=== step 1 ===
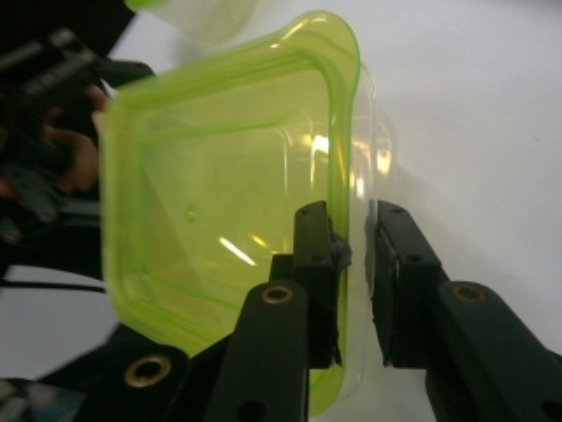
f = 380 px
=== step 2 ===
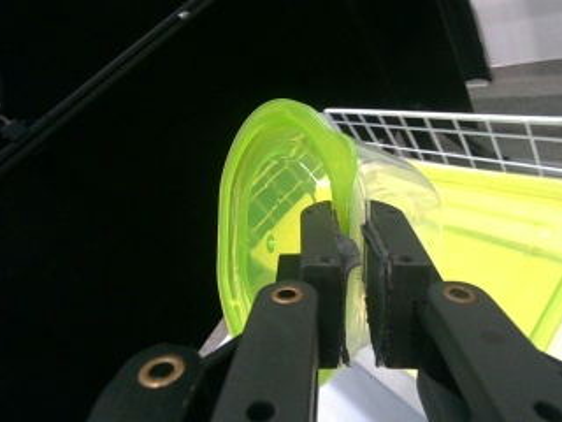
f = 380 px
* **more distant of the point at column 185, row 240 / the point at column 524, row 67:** the point at column 524, row 67
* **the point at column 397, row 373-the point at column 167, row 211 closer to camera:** the point at column 397, row 373
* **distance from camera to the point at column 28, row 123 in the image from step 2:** 100.8 cm
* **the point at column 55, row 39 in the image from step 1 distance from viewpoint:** 26.4 cm
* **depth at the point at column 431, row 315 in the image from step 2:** 7.0 cm
